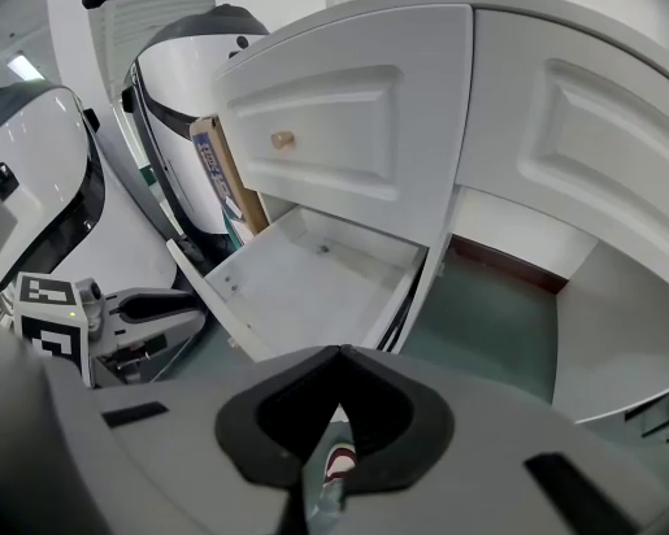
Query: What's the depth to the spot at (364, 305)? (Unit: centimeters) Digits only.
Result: 38.9
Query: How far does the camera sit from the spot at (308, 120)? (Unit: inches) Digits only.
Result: 7.2
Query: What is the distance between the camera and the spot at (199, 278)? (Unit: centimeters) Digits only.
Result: 23.5
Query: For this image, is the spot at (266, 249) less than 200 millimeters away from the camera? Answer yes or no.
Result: no
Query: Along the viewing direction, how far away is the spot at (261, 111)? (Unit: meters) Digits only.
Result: 0.208
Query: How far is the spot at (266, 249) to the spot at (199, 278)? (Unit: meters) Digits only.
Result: 0.237
